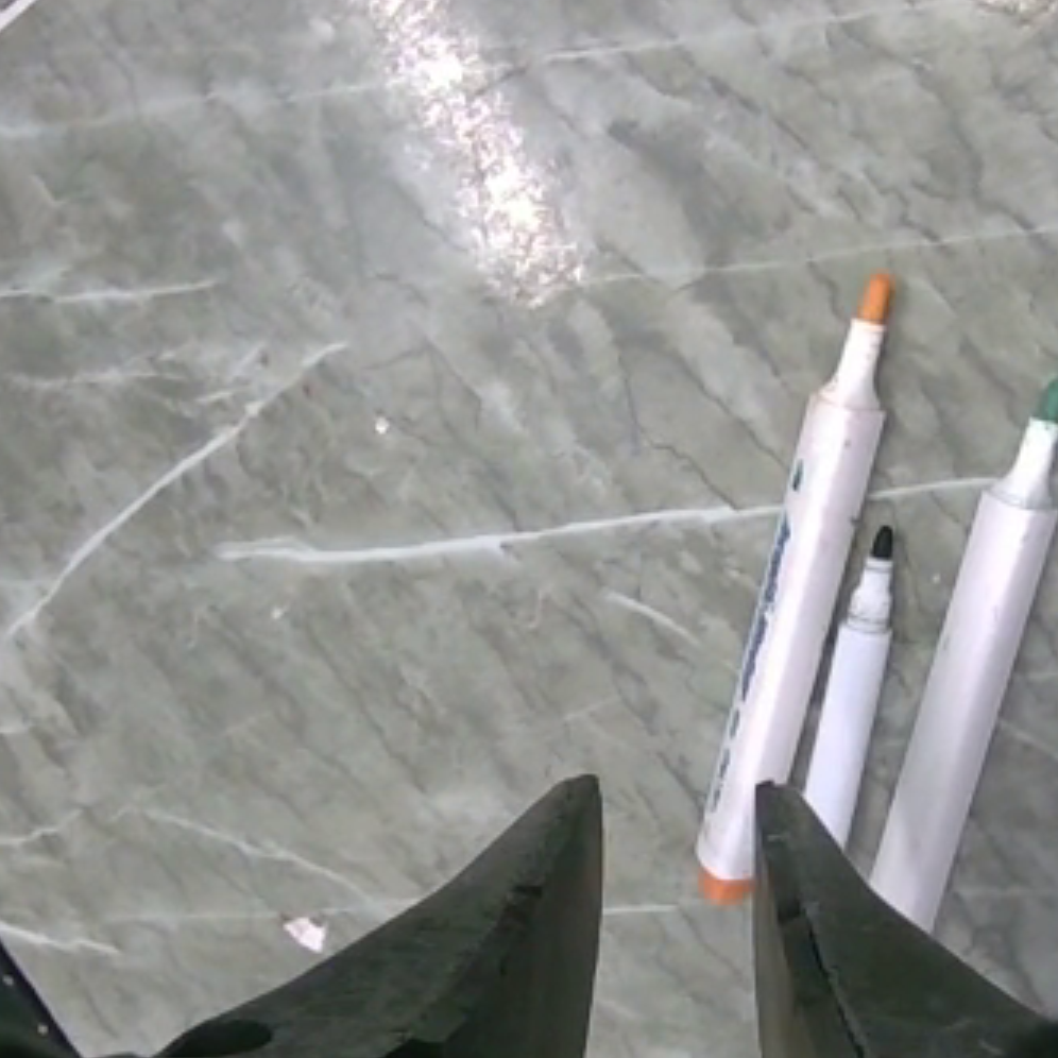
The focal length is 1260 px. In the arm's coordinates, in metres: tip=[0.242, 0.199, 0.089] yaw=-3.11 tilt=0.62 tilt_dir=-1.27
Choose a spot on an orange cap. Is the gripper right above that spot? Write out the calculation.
Orange cap: at (715, 887)
Where the gripper would land: (768, 650)
Gap right in the image ≈ -0.008 m
Gap up in the image ≈ -0.045 m
Image right, in the arm's axes = (cos(yaw), sin(yaw)) = (cos(-3.11), sin(-3.11)) = (-1.000, -0.032)
Image up, in the arm's axes = (-sin(yaw), cos(yaw)) = (0.032, -1.000)
Move = gap right * image right + gap up * image up = -0.008 * (-1.000, -0.032) + (-0.045) * (0.032, -1.000) = (0.007, 0.045) m
New position = tip + move = (0.242, 0.199) + (0.007, 0.045) = (0.249, 0.244) m
Distance to move = sqrt(0.007^2 + 0.045^2) = 0.046 m
Lined up (within 0.02 m)? 0.046 >= 0.02, so no
